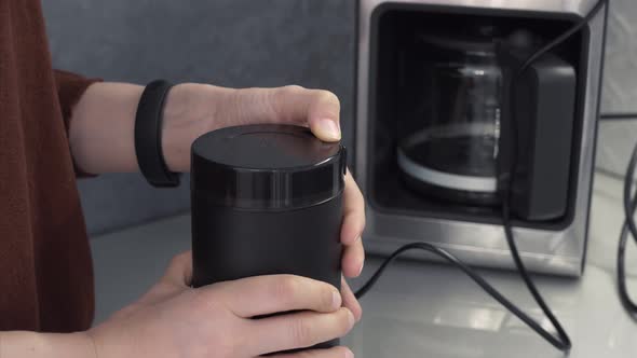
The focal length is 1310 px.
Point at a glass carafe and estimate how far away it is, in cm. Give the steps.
Pixel: (451, 119)
Edge pixels: (451, 37), (451, 198)
Apparent size = 198 - 37 = 161 px
True size ≈ 14.0 cm
Distance from the camera = focal length × true size / apparent size = 1310 × 14.0 / 161 = 113.9 cm
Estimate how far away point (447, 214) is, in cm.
109.9
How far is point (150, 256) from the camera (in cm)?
113.7
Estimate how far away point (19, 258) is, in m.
0.90
